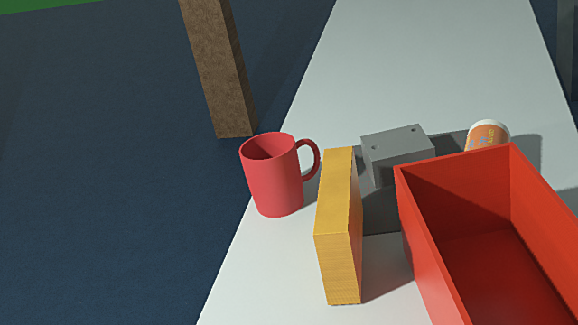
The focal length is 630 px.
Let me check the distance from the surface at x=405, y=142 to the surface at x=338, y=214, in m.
~0.275 m
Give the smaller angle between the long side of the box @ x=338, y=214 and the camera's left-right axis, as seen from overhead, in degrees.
~83°
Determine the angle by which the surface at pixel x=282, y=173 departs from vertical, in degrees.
~1°
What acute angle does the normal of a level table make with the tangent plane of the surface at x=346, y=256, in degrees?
~0°
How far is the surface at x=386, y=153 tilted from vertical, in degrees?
~88°
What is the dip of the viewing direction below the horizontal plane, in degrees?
~30°
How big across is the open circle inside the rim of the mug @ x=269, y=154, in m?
~0.078 m
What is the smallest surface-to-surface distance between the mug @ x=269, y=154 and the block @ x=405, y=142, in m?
~0.070 m
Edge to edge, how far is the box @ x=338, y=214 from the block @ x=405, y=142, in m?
~0.055 m
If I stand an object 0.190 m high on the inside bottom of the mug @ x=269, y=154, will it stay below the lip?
No
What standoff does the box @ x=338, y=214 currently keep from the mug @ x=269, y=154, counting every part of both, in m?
~0.055 m
